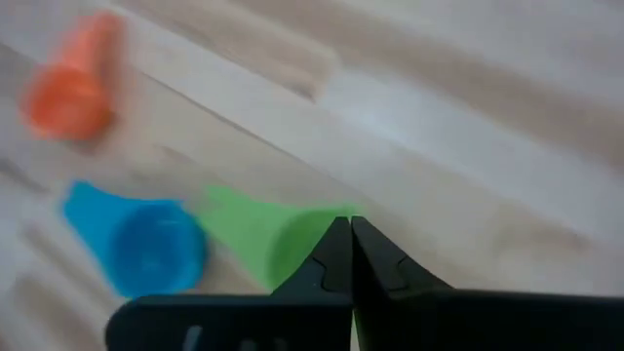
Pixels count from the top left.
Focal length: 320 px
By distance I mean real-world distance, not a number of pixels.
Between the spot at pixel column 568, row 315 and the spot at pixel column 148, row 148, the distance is 27.5 cm.
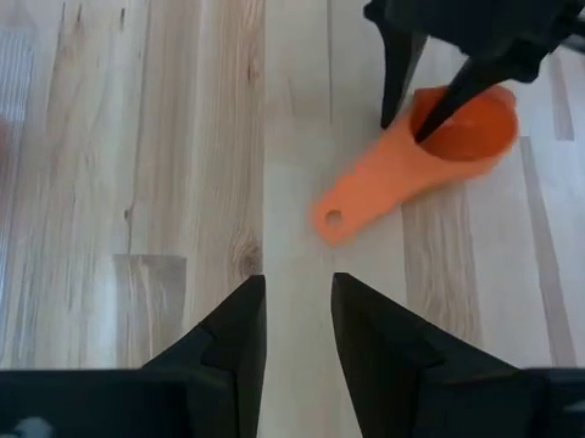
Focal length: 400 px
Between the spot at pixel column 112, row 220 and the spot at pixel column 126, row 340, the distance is 6.7 cm.
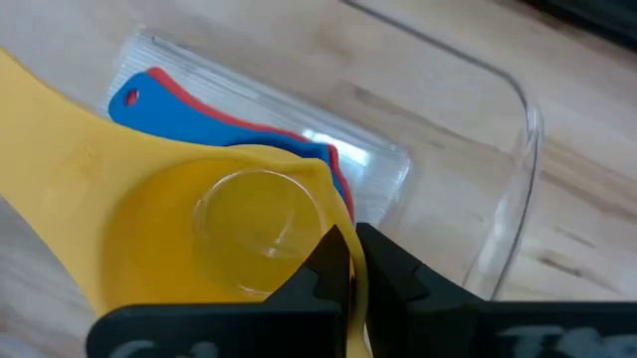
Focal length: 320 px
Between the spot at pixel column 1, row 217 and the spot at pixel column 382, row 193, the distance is 25.4 cm.
